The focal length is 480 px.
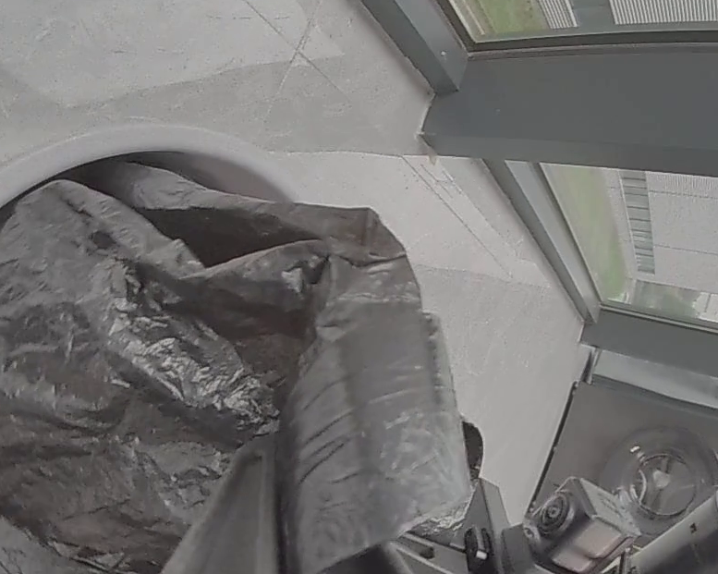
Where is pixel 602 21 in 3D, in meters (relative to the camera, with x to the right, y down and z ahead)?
(0.335, -0.332, 0.546)

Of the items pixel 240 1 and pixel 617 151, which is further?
pixel 617 151

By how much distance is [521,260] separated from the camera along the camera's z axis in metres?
1.132

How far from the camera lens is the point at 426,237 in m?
0.774

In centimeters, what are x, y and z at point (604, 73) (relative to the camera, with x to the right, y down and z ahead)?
(32.7, -26.0, 55.3)

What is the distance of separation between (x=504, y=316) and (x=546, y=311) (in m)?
0.343

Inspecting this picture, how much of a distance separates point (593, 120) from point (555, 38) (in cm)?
14.3

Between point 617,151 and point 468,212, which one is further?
point 468,212

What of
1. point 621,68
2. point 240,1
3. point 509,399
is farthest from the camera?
point 509,399

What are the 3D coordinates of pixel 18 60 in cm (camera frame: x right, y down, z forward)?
(-25.1, -16.2, 27.1)

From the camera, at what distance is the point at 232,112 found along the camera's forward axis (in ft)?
1.434

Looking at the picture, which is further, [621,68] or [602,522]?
[621,68]

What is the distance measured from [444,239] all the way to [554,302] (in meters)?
0.781

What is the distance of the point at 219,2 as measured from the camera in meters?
0.388

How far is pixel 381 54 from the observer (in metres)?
0.585

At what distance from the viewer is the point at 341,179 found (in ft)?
1.920

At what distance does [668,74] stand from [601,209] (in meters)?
0.632

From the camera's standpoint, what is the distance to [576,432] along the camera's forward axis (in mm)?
1933

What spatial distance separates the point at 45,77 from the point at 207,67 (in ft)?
0.507

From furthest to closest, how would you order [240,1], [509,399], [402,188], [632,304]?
[632,304] > [509,399] > [402,188] > [240,1]

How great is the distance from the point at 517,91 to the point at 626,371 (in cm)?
179.0

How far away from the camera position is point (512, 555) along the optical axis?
20.8cm

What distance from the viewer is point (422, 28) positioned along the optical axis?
1.870ft
